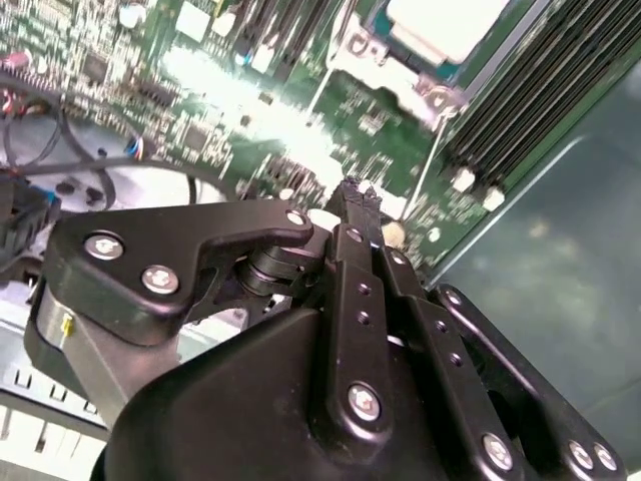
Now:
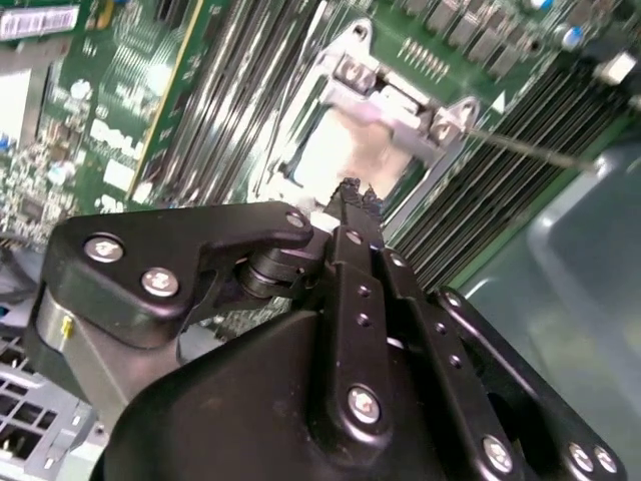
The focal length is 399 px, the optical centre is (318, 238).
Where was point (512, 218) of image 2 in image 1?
[612, 63]
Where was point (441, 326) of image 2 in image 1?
on the gripper
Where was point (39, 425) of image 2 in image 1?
hidden
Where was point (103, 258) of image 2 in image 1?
on the gripper
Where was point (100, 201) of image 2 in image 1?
[169, 56]
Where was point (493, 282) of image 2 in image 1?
[585, 140]
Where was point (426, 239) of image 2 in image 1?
[515, 95]
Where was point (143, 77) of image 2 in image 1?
out of view
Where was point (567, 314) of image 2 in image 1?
out of view
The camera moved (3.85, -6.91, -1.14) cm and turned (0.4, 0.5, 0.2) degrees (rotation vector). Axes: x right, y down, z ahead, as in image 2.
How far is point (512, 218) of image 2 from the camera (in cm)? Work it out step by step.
Same point in image 1: (612, 63)
Lens distortion: small
With the camera's turn undone = (612, 63) rotated by (-0.4, -0.5, -0.2) degrees = (605, 66)
Shift in y = 66 - 218 = -152 px
Pixels from centre = 66 - 238 = -172 px
Depth = (focal length · move down - pixels from centre · move ahead) / shift = (399 · (-6.91) - (-172) · (-1.14)) / (-152) = (-2757.09 - 196.08) / (-152) = -2953.17 / (-152) = 19.4 cm
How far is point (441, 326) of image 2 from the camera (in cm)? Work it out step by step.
Same point in image 1: it moves with the camera, so can't triangulate
Estimated depth ≈ 9.5 cm
